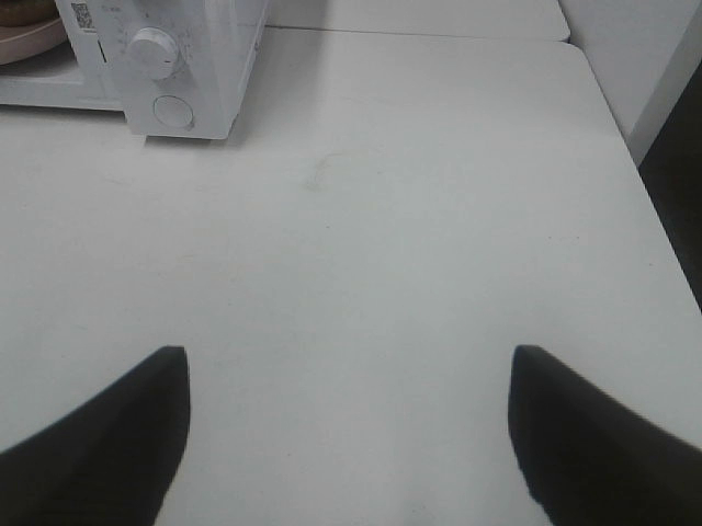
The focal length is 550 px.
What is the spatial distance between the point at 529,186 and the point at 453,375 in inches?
8.56

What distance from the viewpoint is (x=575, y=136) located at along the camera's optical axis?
1.865 feet

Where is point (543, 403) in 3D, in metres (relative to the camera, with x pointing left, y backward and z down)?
(-0.036, -0.104, 0.031)

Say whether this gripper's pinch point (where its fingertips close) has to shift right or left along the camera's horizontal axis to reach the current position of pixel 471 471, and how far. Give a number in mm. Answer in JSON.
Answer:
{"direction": "right", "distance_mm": 75}

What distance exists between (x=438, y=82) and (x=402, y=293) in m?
0.299

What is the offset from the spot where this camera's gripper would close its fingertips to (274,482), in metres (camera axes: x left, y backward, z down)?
(0.047, -0.218, 0.117)

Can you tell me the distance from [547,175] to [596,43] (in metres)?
0.229

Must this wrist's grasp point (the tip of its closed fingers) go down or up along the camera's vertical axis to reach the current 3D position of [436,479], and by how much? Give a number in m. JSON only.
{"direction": "down", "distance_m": 0.116}

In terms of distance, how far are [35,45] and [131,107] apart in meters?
0.118

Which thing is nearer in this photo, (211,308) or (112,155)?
(211,308)

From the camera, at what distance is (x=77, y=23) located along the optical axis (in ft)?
1.451

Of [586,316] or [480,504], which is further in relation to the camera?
[586,316]

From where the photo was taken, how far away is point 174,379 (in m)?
0.107

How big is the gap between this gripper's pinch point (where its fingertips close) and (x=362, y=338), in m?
0.287

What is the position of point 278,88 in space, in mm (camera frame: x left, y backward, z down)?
(81, -608, -171)

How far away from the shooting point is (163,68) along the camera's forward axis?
449 millimetres

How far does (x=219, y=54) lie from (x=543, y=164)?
32.0cm

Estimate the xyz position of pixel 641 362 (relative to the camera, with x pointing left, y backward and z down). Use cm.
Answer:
(-21.0, -40.0, 8.7)

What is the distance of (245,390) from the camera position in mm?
376

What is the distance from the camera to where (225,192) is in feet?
1.642

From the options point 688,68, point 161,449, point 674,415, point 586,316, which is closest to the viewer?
point 161,449

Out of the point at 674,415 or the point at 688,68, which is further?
the point at 688,68

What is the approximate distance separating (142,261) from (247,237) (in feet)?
0.282

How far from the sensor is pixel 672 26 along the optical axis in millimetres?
505

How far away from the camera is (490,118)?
58.4cm

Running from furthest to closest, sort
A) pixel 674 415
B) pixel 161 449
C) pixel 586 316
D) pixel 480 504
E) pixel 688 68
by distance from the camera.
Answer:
pixel 688 68
pixel 586 316
pixel 674 415
pixel 480 504
pixel 161 449

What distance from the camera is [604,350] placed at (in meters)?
0.406
